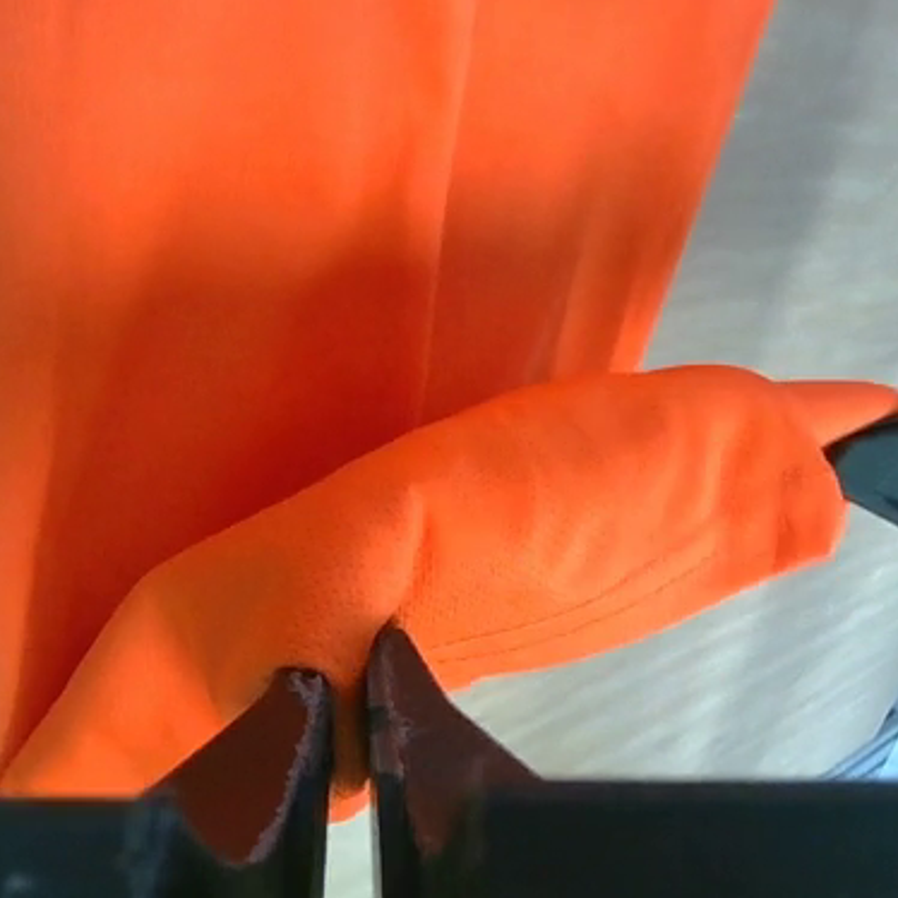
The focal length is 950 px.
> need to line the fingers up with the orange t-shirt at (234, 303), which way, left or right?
Left
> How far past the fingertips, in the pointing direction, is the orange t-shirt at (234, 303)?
Around 7.4 cm
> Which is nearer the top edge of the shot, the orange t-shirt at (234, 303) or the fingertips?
The orange t-shirt at (234, 303)
